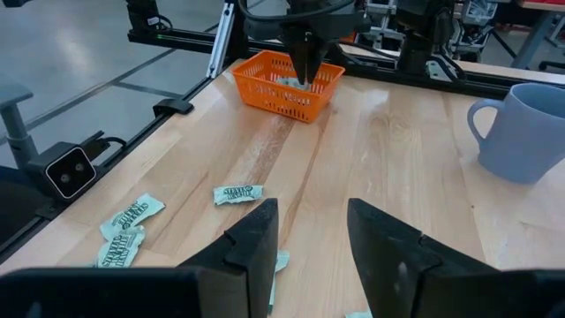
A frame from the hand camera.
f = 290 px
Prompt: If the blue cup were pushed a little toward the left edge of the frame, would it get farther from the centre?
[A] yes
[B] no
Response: [B] no

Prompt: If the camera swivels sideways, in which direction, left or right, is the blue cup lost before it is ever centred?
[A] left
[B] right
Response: [A] left

